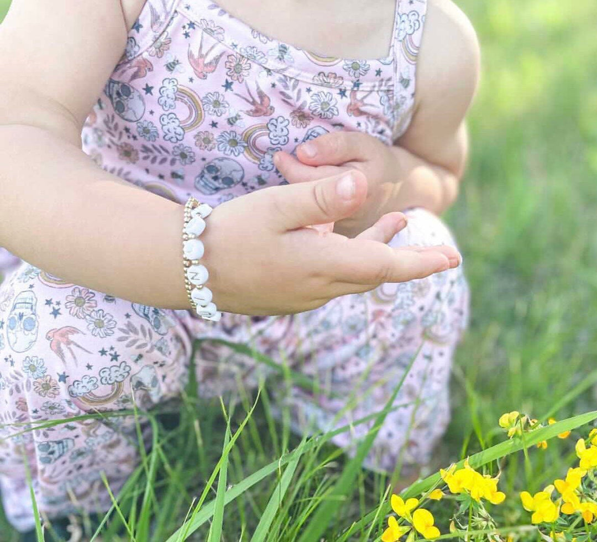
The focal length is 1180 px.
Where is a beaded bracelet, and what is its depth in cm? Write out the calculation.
Location: (193, 264)
Edges: (189, 198), (204, 318)
Apparent size = sqrt((204 - 189)^2 + (318 - 198)^2) = 121 px
Actual size: about 4.4 cm
Distance = focal length * actual size / apparent size = 1180 * 4.4 / 121 = 42.9 cm
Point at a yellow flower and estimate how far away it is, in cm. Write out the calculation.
Location: (540, 506)
Edges: (522, 492), (556, 519)
Apparent size = sqrt((556 - 522)^2 + (519 - 492)^2) = 43 px
Actual size: about 1.5 cm
Distance = focal length * actual size / apparent size = 1180 * 1.5 / 43 = 41.2 cm
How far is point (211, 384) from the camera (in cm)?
57.1
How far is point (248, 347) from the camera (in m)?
0.540
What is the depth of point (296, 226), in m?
0.418
